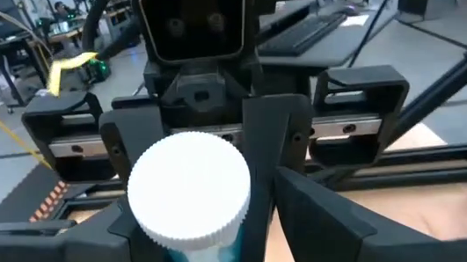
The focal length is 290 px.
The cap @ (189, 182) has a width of 2.6 cm.
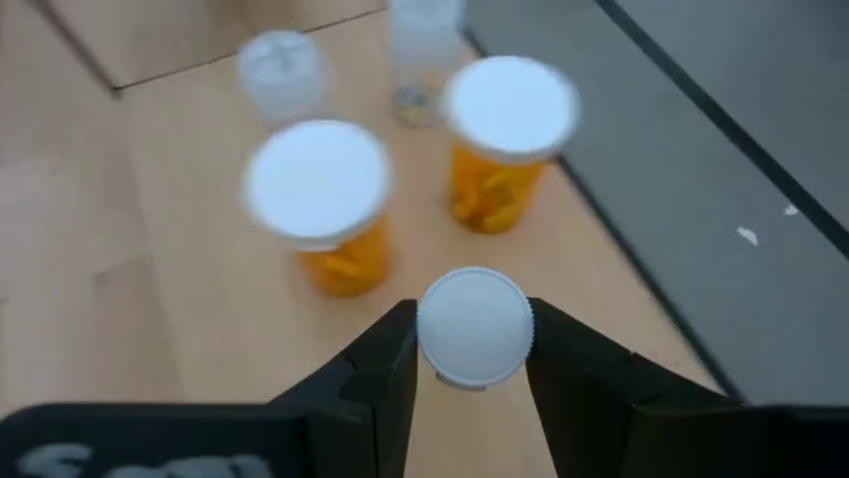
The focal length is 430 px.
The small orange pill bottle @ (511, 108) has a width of 4.0 cm.
